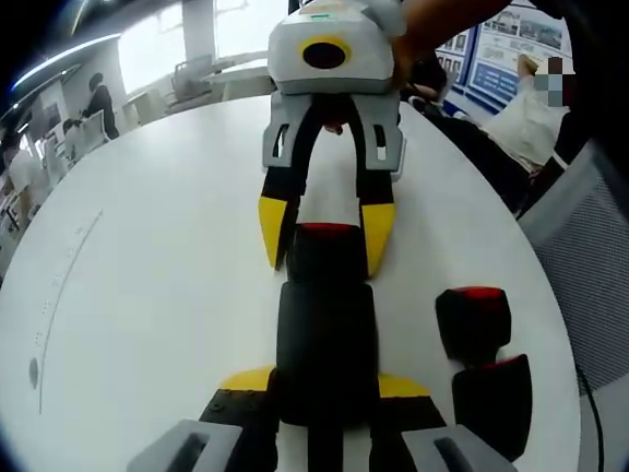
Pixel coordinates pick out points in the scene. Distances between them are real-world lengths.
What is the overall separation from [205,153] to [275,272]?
0.797 ft

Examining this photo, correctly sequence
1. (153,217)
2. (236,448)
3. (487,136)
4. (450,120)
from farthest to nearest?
(450,120), (487,136), (153,217), (236,448)

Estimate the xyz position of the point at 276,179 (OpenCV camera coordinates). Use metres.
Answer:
(-0.027, -0.041, 0.163)

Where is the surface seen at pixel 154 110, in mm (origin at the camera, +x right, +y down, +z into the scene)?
(-2553, -2129, 2696)

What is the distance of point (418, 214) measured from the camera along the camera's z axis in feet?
0.711

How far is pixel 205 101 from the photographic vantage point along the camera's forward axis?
7.136 ft

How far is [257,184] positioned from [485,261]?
0.809ft

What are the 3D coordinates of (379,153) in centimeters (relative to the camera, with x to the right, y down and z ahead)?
(4.5, -6.0, 15.4)

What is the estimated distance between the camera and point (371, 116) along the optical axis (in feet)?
0.482

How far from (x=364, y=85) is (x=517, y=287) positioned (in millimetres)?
223

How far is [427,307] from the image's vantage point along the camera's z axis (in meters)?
0.148

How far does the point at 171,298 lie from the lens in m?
0.147

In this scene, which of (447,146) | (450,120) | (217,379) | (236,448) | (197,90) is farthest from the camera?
(197,90)

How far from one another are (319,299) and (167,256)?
14.4 cm

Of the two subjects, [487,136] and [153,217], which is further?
[487,136]

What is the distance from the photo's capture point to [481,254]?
0.186 metres

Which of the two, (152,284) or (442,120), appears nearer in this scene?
(152,284)

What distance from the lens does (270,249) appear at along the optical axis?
16.4 cm

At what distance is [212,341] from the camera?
0.128 meters

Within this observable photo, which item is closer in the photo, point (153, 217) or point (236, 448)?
point (236, 448)

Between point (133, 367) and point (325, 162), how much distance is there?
28.5 centimetres

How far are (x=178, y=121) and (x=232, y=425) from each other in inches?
24.18

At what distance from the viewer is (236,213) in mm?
209
